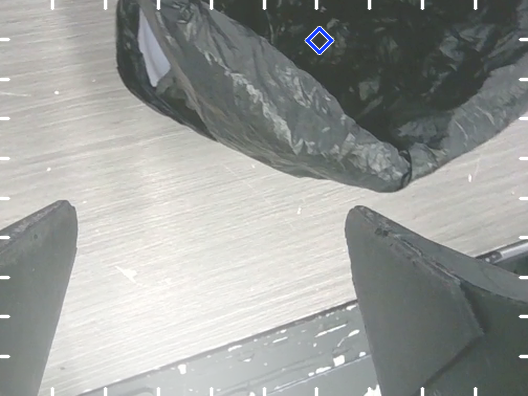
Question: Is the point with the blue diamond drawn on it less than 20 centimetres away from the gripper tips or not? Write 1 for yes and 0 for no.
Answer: 0

